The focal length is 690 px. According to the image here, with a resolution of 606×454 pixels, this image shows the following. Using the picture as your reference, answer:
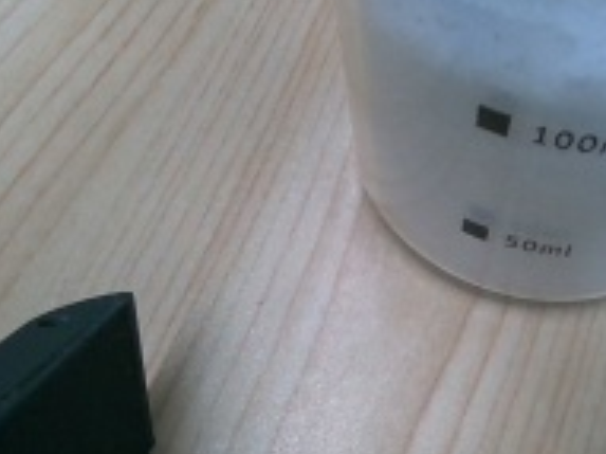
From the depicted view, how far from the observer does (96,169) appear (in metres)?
0.162

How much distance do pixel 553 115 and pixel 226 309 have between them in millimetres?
78

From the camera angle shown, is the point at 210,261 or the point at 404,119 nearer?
the point at 404,119

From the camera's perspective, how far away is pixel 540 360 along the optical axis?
0.127 meters

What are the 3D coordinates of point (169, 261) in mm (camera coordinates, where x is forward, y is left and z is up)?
(148, 27, -7)

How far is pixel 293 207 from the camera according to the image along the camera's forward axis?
0.495 ft

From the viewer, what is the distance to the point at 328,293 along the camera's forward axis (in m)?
0.140

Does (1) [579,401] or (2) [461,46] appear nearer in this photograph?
(2) [461,46]

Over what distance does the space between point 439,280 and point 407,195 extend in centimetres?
2.3

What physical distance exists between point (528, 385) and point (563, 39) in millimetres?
70

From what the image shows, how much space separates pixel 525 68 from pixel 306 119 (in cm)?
8.3

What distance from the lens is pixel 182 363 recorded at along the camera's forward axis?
137mm

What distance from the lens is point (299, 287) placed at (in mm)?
141

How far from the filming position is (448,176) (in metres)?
0.110

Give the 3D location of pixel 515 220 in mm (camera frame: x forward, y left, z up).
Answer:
(110, -35, 1)

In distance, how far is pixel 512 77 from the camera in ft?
0.283

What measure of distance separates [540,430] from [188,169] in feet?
0.305

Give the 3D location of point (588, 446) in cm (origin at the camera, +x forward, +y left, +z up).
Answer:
(11.8, -5.2, -4.0)

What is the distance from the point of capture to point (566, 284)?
123mm

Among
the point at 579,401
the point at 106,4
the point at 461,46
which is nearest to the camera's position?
the point at 461,46

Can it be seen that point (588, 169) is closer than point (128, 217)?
Yes

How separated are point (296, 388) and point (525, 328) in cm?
4.6

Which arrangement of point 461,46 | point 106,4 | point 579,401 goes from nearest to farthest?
1. point 461,46
2. point 579,401
3. point 106,4
